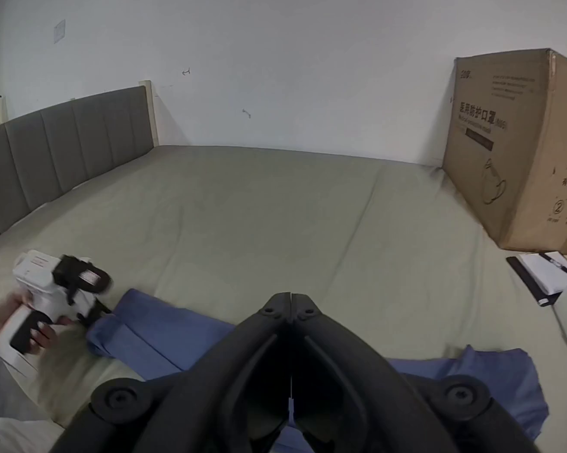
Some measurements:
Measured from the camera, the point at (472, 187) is 65 cm away.
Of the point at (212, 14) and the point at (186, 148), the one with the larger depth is the point at (186, 148).
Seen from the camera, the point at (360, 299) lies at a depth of 39 cm.
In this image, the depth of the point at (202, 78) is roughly 101 cm.
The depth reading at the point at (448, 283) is 40 cm.
